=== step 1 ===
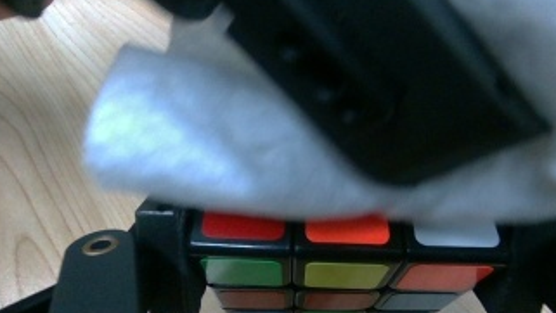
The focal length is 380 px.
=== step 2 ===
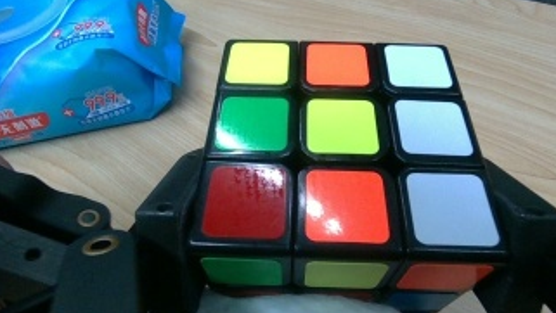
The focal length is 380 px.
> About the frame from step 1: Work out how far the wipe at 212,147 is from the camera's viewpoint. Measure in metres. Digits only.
0.056
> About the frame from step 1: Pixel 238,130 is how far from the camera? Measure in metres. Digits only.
0.049
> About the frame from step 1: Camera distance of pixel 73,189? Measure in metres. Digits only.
0.162
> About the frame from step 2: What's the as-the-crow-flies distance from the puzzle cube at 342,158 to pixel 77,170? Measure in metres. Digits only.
0.236
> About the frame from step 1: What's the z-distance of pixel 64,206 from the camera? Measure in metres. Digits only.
0.157
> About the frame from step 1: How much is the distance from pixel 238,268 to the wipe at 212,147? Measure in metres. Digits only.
0.034
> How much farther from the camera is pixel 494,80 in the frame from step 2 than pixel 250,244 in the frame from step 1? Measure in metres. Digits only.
0.186
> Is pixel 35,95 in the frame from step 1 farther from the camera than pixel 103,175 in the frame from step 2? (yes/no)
no
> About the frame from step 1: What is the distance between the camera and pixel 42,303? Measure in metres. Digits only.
0.078
